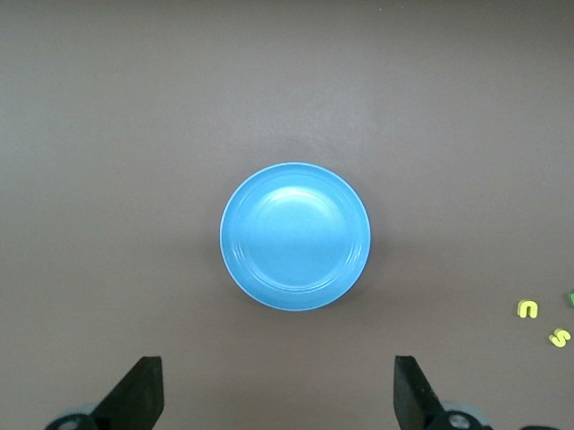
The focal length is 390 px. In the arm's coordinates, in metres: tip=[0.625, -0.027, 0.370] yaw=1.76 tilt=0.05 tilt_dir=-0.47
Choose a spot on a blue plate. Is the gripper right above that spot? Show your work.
Blue plate: pixel (295, 231)
Going straight down, the gripper lands at: (305, 227)
Offset right in the image: about -0.013 m
Offset up in the image: about -0.005 m
Image right, in the arm's axes = (cos(yaw), sin(yaw)) = (cos(1.76), sin(1.76)) = (-0.188, 0.982)
Image up, in the arm's axes = (-sin(yaw), cos(yaw)) = (-0.982, -0.188)
Move = offset right * image right + offset up * image up = -0.013 * (-0.188, 0.982) + (-0.005) * (-0.982, -0.188) = (0.007, -0.012) m
New position = tip + move = (0.625, -0.027) + (0.007, -0.012) = (0.632, -0.039) m
Distance to move = sqrt(0.007^2 + (-0.012)^2) = 0.014 m
Lined up (within 0.02 m)? 0.014 < 0.02, so yes
